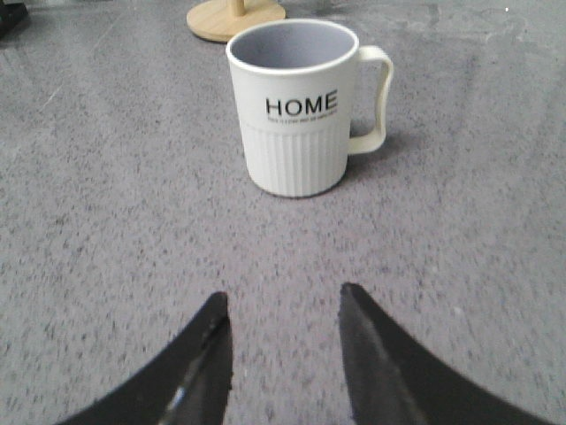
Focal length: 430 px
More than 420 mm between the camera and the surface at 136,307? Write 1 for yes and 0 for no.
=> 0
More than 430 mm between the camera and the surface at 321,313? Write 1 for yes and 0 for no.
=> 0
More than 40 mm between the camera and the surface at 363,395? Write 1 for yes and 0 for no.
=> 1
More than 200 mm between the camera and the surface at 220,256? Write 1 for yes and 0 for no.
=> 1
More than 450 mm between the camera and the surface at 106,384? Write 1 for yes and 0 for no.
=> 0
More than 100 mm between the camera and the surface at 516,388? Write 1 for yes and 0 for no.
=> 1
